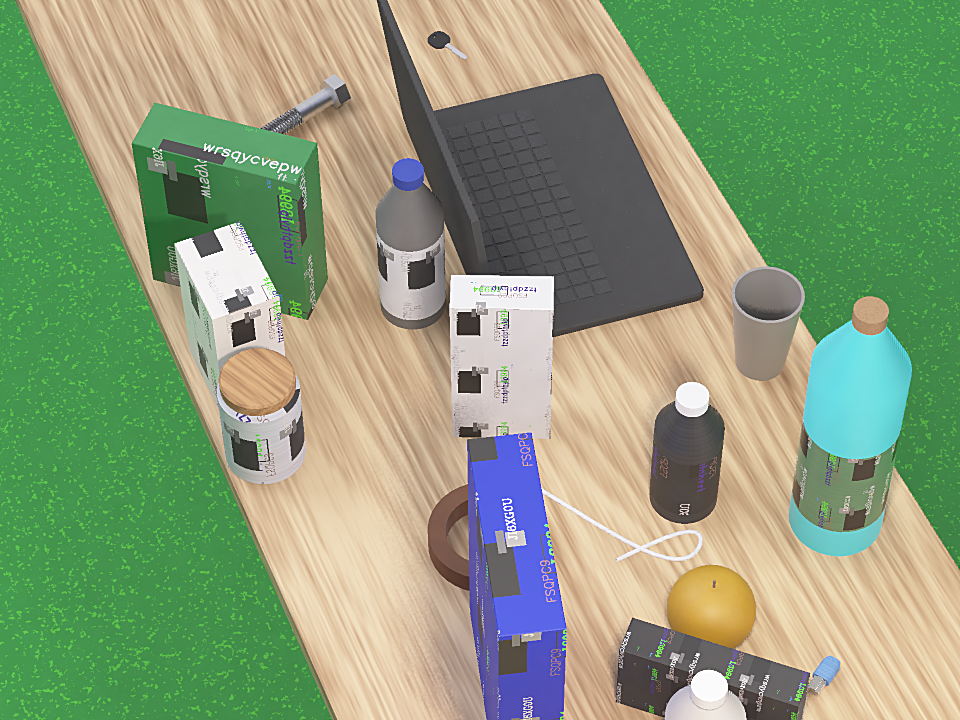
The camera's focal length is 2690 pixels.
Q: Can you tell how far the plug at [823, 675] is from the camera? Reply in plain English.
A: Roughly 7.9 feet from the viewpoint.
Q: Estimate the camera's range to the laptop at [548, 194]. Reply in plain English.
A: About 9.1 feet from the camera.
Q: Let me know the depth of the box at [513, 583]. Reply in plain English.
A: Its depth is about 7.1 feet.
